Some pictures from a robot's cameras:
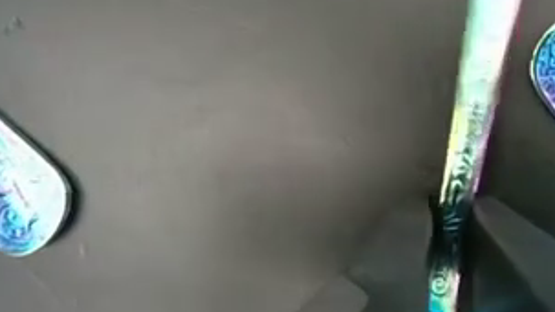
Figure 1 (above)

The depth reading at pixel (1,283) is 15 centimeters.
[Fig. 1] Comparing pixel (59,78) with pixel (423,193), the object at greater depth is pixel (59,78).
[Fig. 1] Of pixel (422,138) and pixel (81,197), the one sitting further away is pixel (81,197).
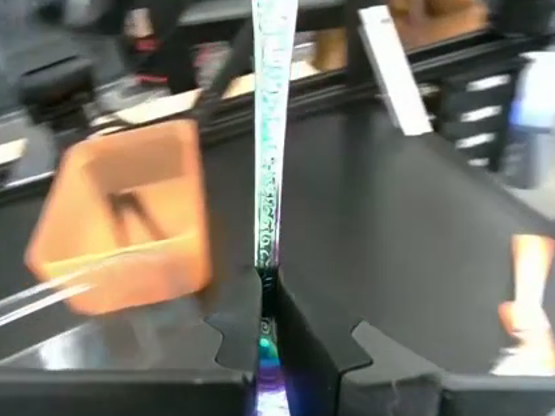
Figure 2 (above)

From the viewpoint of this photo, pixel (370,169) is 46 centimeters away.
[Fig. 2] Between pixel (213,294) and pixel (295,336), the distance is 28 centimeters.
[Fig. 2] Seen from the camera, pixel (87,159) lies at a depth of 42 centimeters.
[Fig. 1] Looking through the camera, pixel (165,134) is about 13 centimeters away.
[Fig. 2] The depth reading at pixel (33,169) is 50 centimeters.
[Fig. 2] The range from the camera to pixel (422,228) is 38 centimeters.
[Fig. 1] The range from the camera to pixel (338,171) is 12 centimeters.
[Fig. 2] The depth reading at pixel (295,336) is 8 centimeters.
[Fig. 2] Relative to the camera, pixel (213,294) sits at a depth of 35 centimeters.
